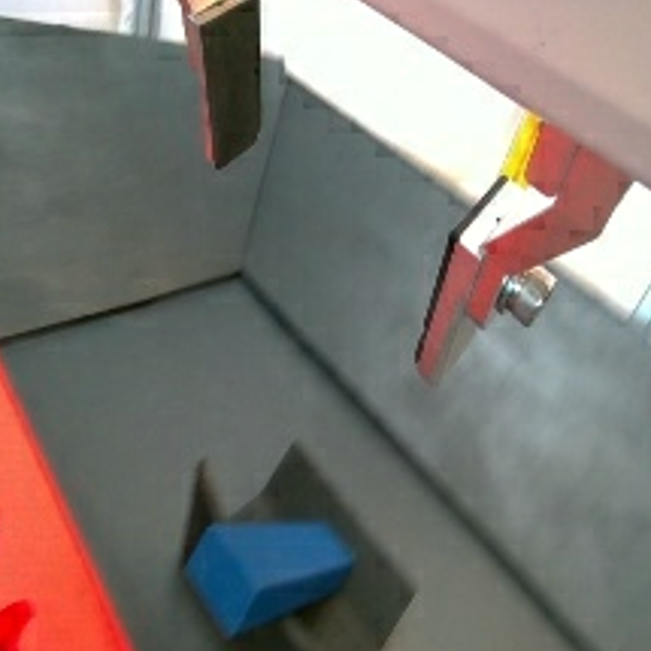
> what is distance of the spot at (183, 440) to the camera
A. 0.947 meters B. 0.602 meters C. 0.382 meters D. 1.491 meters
C.
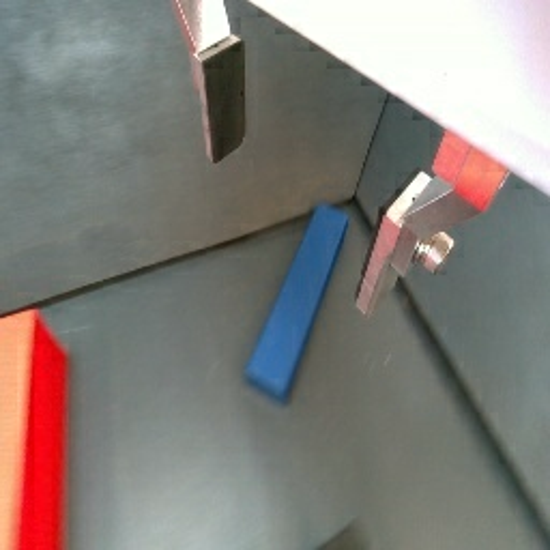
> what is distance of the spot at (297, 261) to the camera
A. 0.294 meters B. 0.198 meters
A.
